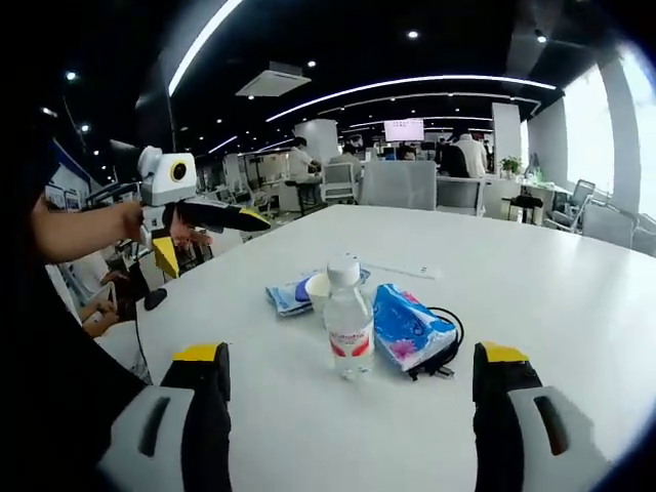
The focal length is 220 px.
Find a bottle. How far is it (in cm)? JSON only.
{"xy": [346, 312], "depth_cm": 21.8}
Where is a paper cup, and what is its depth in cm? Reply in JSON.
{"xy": [318, 287], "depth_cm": 38.6}
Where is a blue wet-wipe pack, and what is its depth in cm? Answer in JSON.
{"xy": [411, 333], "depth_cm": 27.9}
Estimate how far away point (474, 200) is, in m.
1.509
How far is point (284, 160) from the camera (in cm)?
538.5
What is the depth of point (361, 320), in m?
0.221
